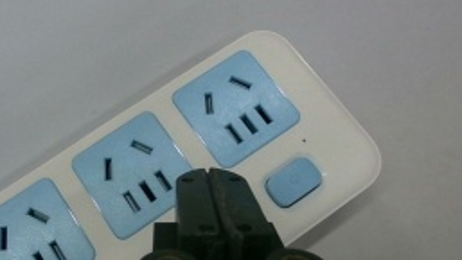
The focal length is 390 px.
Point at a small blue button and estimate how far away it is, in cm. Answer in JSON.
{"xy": [293, 182], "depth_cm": 13.0}
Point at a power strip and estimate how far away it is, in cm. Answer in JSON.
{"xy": [35, 259], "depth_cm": 12.9}
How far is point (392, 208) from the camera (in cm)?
15.8
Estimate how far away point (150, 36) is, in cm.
18.1
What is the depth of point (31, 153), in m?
0.169
